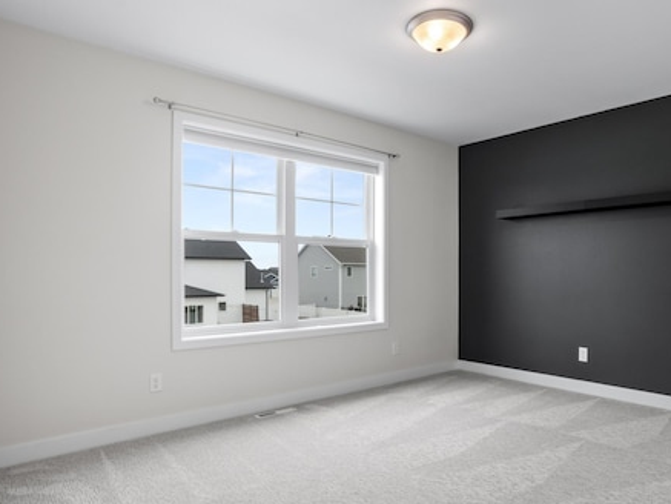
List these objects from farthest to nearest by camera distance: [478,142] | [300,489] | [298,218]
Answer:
[478,142] > [298,218] > [300,489]

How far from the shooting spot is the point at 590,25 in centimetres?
274

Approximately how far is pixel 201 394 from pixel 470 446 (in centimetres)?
196

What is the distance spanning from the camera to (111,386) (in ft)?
10.7

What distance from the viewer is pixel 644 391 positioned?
147 inches

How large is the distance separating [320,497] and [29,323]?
6.47ft

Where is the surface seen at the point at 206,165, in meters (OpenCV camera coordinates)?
(-0.97, -0.66, 3.92)

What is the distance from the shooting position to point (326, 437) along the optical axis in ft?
10.5

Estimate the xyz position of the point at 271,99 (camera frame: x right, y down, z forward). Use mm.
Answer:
(-499, -1228, 4068)

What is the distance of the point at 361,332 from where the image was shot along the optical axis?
4.57 m

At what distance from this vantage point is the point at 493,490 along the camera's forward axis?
2324mm

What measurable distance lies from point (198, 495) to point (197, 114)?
2.55 m

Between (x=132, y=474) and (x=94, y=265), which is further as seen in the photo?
(x=94, y=265)

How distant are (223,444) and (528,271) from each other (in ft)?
10.7

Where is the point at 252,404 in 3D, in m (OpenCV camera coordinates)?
(-0.64, 1.20, 3.83)

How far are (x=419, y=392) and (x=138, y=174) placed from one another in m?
2.88

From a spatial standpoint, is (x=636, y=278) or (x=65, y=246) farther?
(x=636, y=278)

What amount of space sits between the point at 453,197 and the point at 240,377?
10.1 feet

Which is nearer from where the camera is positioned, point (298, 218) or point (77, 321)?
point (77, 321)

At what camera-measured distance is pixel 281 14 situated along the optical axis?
2853 millimetres

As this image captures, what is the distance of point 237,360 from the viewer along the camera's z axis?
3.80 meters

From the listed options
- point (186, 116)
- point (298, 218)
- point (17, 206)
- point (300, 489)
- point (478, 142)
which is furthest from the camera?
point (478, 142)

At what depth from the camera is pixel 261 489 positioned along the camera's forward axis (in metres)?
2.48
